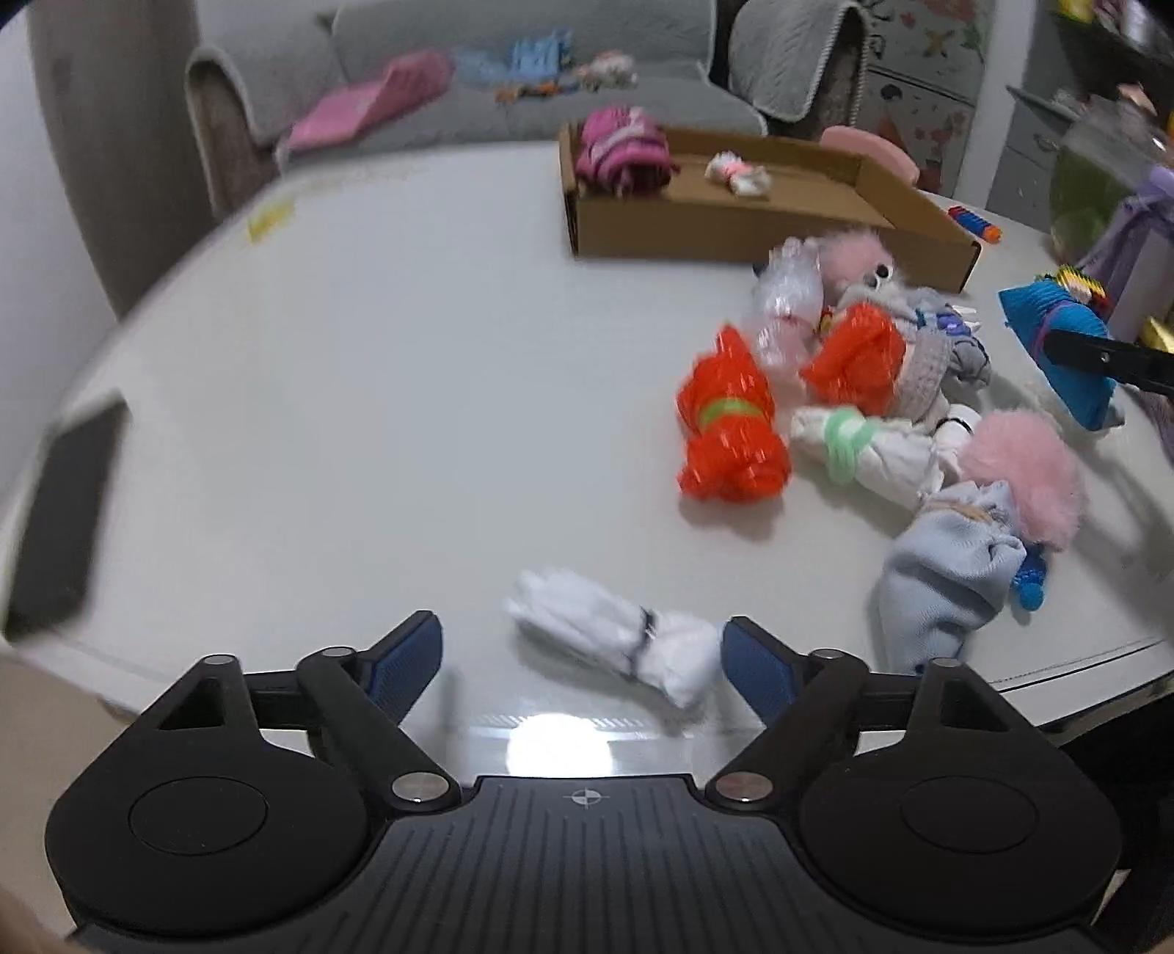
<question>Find the true width of the orange plastic scrap at (735, 455). [centimeters] Reply in plain English.</question>
<answer>Just about 4.2 cm.</answer>
<question>Straight-line distance, the orange plastic scrap at (735, 455) to the box at (821, 190)? [centimeters] Reply in plain English.</question>
<answer>The distance is about 44.9 cm.</answer>
<question>So how far away from us is the box at (821, 190) in this picture? [centimeters] Reply in plain English.</question>
<answer>46.9 cm.</answer>
